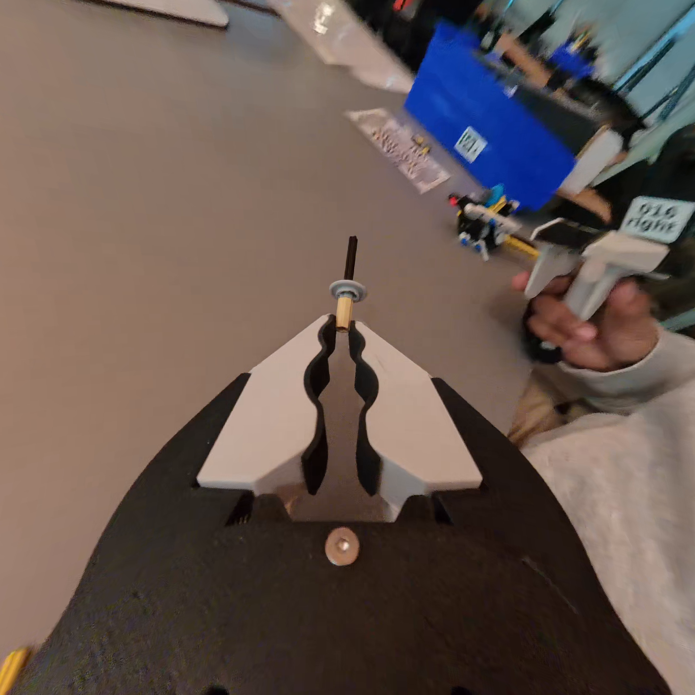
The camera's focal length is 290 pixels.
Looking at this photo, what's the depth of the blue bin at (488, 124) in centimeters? 44.1 cm.
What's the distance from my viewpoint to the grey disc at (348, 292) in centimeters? 14.3 cm.
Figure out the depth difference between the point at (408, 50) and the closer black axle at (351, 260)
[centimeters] 175.3 cm.
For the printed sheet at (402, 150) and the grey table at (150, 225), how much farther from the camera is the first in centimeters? 22.9 cm.
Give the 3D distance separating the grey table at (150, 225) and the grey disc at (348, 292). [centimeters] 14.0 cm.
